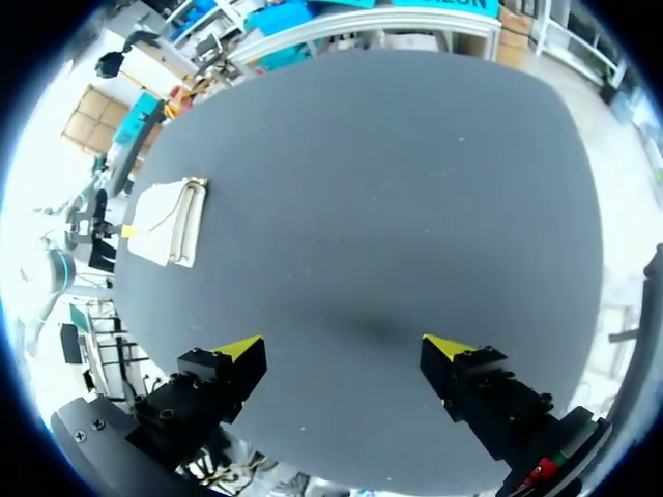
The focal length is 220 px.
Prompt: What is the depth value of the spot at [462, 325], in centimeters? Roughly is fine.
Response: It's roughly 18 cm from the lens.

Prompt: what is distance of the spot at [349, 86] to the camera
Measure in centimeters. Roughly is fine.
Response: Roughly 26 cm from the viewpoint.

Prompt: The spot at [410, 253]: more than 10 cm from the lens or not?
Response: Yes

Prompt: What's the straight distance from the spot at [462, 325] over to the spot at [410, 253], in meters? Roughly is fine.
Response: Straight line: 0.09 m.

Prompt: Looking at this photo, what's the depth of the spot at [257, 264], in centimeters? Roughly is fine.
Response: 25 cm.

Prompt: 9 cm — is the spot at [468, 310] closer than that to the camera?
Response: No

